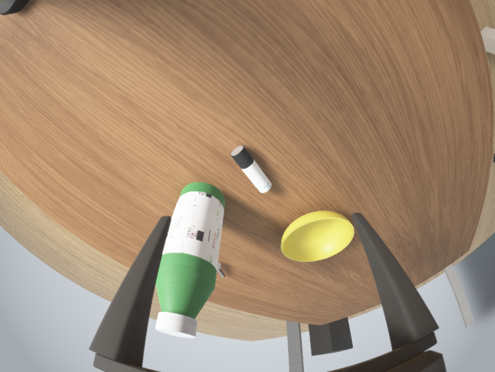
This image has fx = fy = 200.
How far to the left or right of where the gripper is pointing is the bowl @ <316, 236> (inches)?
3.4 right
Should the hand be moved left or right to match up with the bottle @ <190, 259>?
left
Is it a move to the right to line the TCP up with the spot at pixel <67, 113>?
no
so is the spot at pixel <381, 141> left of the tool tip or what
no
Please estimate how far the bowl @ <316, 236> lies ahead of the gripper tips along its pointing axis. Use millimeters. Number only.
90
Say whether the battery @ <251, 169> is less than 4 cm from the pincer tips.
no
